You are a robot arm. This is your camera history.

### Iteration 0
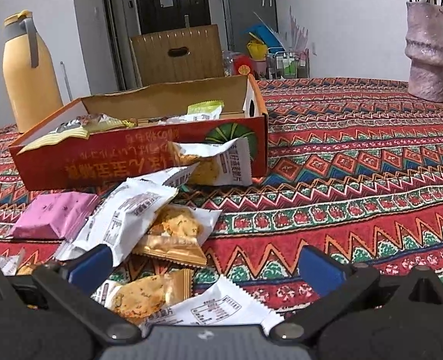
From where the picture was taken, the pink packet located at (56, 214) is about 24.5 centimetres away.
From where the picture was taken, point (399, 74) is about 84.5 centimetres away.
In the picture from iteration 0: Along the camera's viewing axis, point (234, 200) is 27.8 centimetres out.

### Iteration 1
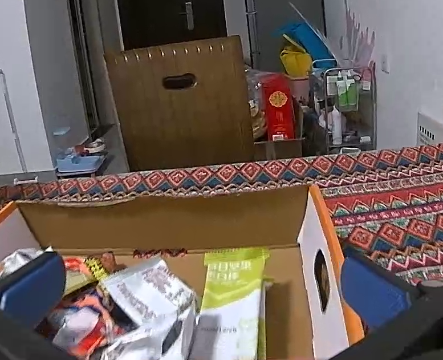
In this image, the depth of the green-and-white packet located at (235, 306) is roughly 29.3 centimetres.
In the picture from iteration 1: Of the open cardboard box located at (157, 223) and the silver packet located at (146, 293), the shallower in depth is the silver packet.
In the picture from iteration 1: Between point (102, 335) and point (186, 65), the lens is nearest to point (102, 335).
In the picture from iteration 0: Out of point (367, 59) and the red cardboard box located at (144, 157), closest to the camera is the red cardboard box located at (144, 157).
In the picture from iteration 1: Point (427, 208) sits 47.0 centimetres from the camera.
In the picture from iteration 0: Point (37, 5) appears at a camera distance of 204.5 centimetres.
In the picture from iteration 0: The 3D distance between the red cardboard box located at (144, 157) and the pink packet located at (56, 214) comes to 11.1 centimetres.
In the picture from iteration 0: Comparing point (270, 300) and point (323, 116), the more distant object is point (323, 116).
